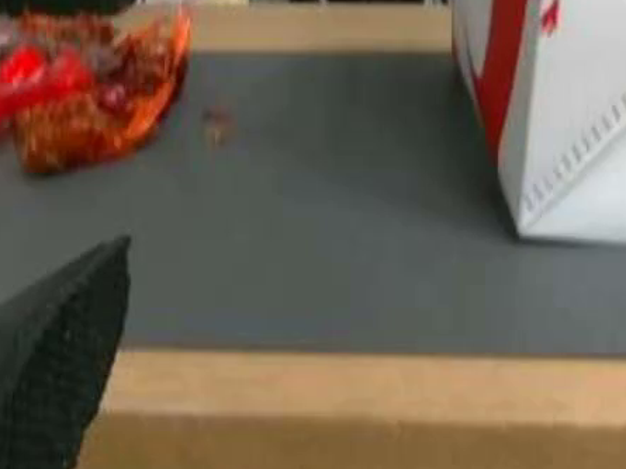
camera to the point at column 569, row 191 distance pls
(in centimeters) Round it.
27cm
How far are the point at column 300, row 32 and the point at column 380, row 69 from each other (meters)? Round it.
0.16m
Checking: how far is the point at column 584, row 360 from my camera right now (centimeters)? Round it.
22cm
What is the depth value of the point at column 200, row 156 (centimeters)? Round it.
39cm
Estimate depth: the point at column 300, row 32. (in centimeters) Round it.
68cm
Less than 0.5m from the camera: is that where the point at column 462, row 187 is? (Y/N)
Y
